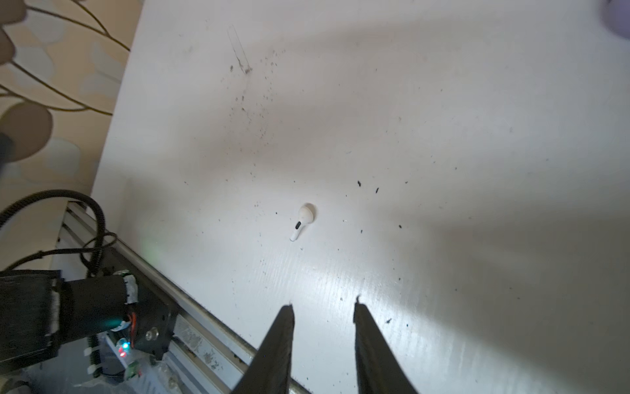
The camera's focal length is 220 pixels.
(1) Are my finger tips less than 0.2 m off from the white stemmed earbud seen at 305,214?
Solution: yes
